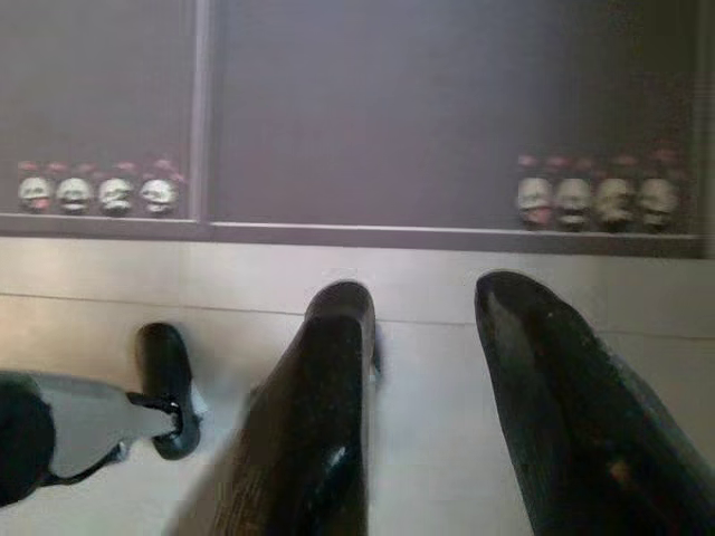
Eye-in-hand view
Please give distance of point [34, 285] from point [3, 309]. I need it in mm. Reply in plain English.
Taking depth into account, point [34, 285] and point [3, 309] are 49 millimetres apart.

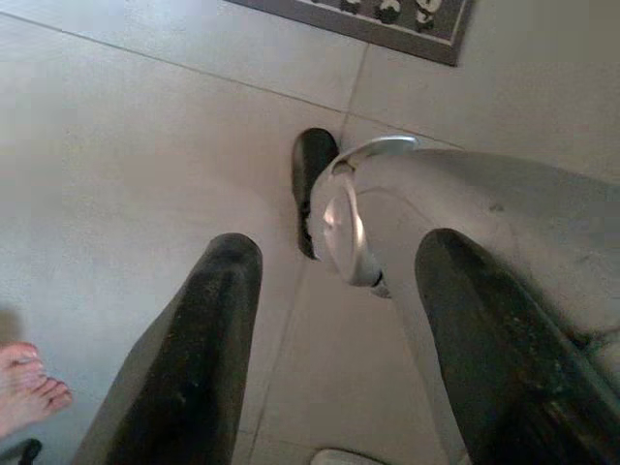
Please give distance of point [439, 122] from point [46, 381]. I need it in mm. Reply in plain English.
Taking depth into account, point [439, 122] and point [46, 381] are 662 millimetres apart.

